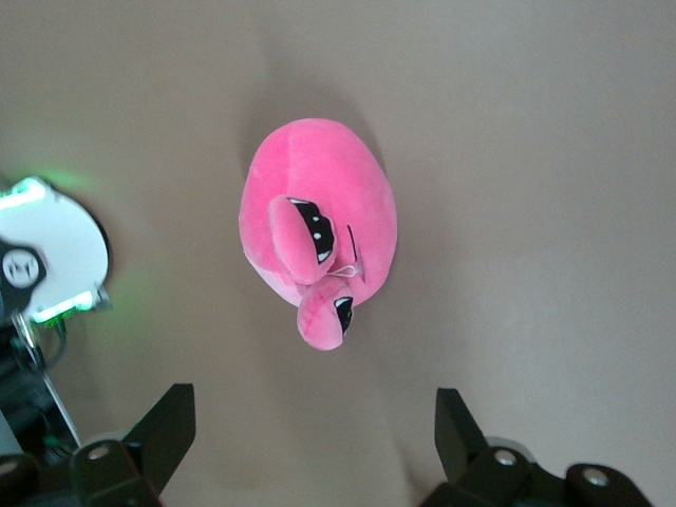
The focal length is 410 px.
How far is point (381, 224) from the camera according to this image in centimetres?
35.4

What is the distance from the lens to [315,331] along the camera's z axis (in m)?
0.30

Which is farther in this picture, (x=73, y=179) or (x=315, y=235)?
(x=73, y=179)

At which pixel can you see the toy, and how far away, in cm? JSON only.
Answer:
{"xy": [317, 239], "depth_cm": 28.3}

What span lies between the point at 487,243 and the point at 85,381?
64.2cm

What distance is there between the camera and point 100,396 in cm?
65.4

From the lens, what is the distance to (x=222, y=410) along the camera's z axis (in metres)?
0.60

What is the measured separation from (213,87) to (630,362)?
526 millimetres

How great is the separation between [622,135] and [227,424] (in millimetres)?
600

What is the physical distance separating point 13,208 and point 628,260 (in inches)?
26.88

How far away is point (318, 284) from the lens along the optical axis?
30.7 centimetres

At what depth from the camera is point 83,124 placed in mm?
479

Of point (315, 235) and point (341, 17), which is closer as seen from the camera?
point (315, 235)

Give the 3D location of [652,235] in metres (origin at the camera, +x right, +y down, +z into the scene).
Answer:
(0.291, -0.021, 0.379)

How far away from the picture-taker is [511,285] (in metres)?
0.43

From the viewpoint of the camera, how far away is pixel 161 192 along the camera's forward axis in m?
0.49

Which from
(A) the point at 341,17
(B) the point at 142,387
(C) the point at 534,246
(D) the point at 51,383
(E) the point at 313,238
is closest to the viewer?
(E) the point at 313,238

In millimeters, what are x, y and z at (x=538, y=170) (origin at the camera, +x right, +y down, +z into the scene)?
(185, -82, 382)
